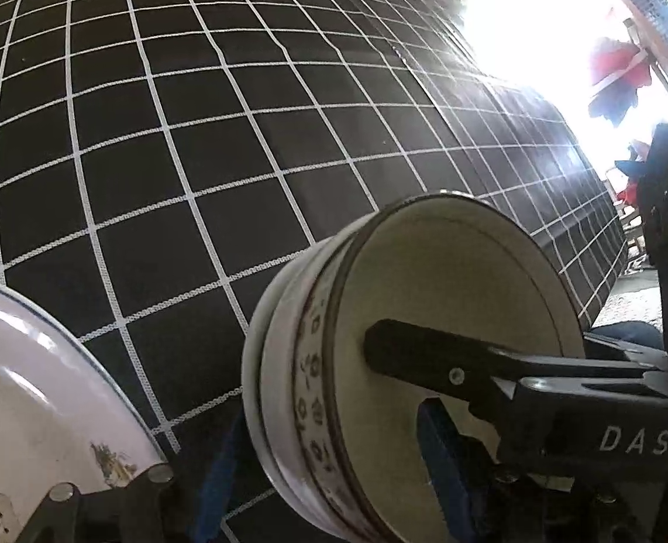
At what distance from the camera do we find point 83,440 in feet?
0.300

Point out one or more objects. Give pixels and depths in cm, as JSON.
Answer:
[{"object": "table", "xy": [151, 122], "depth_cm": 16.5}]

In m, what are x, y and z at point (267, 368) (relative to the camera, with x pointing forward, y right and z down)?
(0.097, -0.019, 0.027)

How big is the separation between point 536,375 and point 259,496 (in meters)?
0.118

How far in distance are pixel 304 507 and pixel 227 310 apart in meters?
0.090

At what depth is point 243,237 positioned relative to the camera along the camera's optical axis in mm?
166

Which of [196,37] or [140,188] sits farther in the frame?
[196,37]

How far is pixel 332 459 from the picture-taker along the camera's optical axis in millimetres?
74

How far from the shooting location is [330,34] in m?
0.267

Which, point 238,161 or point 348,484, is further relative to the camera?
point 238,161

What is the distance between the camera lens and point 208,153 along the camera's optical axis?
0.174 m

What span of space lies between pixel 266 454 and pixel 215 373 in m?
0.054

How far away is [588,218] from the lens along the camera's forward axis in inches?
15.36

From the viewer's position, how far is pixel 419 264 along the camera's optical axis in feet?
0.445

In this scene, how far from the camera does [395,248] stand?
0.129 m

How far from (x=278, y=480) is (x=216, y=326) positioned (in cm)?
7.4

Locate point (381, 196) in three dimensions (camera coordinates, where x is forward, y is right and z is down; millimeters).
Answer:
(216, 29, -46)

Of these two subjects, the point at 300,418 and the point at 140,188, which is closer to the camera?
the point at 300,418
